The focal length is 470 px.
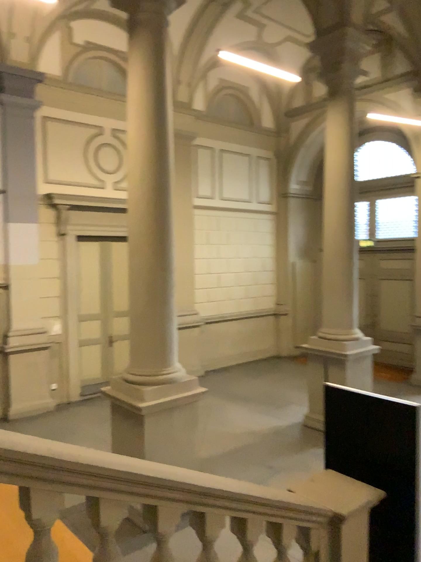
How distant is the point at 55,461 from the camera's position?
170 centimetres

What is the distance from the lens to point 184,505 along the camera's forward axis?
2119 millimetres

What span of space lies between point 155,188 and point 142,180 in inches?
6.7

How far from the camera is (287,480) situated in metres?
3.22

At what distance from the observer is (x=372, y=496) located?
2.99 metres

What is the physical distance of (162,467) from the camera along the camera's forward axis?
2049 mm

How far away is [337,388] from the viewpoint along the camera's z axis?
3.49 meters

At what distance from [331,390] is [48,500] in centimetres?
235

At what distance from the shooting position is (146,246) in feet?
16.3

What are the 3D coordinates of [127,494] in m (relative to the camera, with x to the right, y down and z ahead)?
(-0.34, 0.88, 1.92)

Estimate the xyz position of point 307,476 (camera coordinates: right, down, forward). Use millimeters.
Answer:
(667, 1372, 3271)

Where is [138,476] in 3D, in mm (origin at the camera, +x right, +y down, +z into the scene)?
(-298, 800, 1907)

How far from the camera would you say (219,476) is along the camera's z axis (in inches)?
94.1

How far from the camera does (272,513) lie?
245 cm
